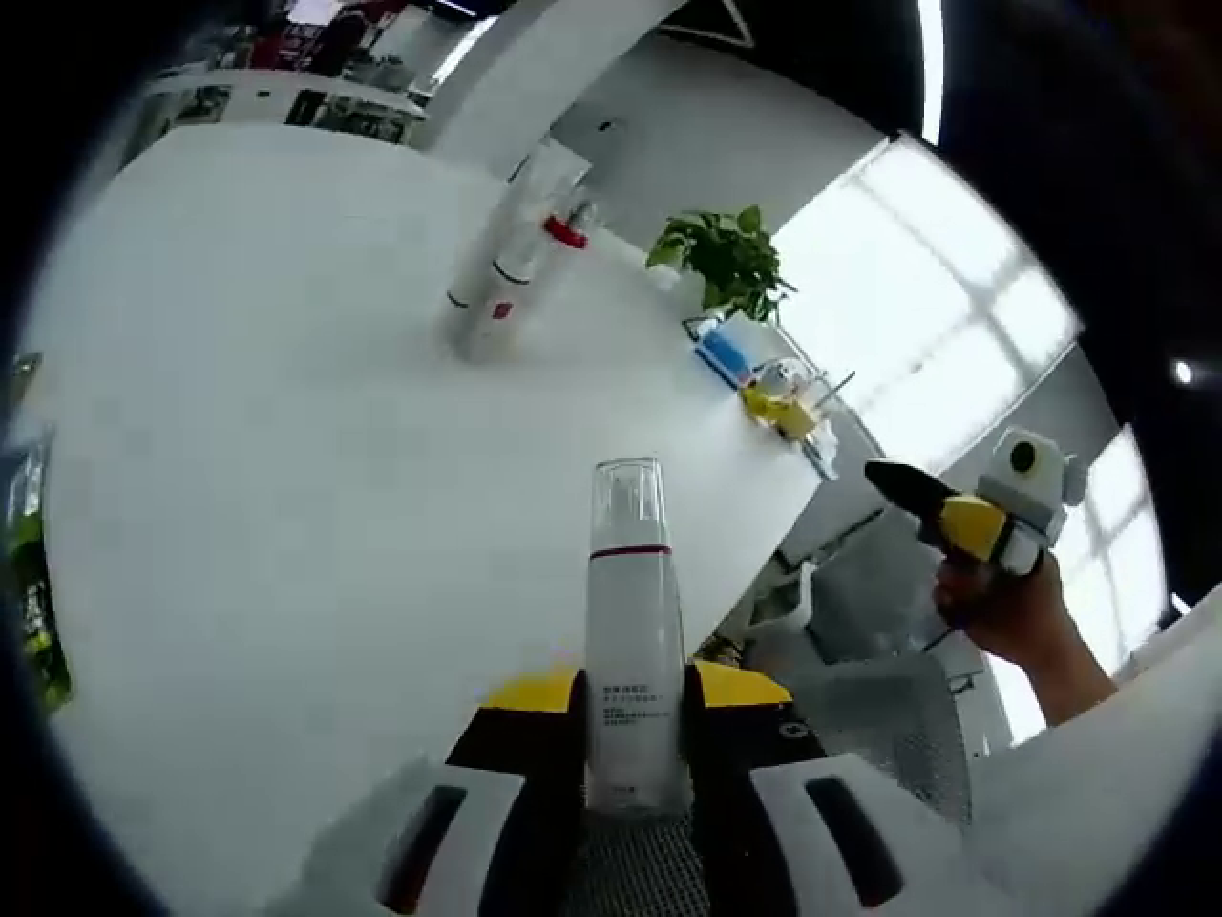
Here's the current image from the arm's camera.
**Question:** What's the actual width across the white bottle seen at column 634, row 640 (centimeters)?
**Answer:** Just about 2.6cm.

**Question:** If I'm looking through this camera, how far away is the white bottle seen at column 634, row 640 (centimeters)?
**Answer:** Around 10.0cm.

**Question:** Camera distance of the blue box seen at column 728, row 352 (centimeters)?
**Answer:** I'd say 86.6cm.

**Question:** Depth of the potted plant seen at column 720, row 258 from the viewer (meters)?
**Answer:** Somewhere near 0.929m.

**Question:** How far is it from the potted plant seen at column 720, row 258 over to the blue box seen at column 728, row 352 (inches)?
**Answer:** Around 11.8in, point to point.

